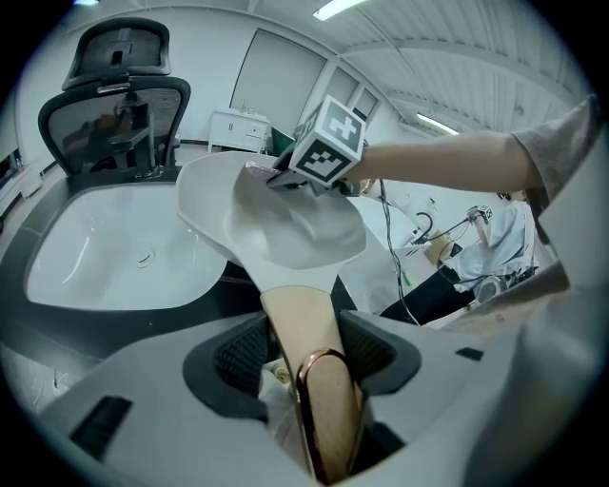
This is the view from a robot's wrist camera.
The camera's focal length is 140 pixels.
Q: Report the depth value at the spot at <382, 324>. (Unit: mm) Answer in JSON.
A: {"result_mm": 65}
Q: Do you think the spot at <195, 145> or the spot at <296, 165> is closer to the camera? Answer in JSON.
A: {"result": "spot at <296, 165>"}
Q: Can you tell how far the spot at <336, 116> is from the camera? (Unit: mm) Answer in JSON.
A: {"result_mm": 126}
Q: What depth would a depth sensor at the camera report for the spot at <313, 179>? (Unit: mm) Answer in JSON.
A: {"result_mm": 187}
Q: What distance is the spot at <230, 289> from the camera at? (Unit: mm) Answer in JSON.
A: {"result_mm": 168}
